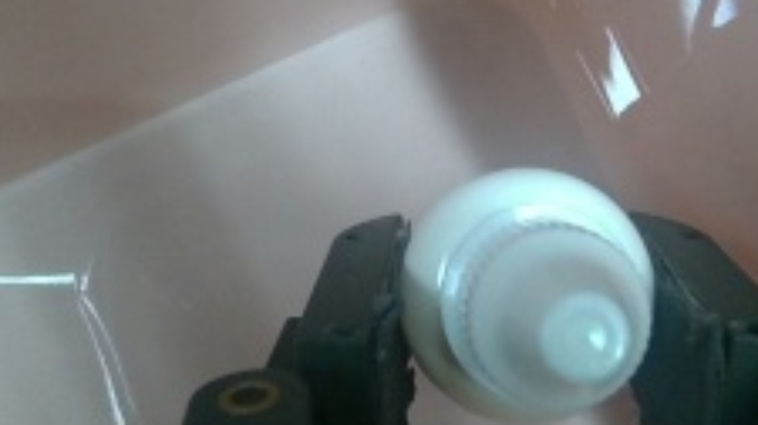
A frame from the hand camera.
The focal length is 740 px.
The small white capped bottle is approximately 2.8 centimeters in width.
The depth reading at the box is 14.6 centimeters.
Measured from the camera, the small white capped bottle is 7.8 centimeters away.
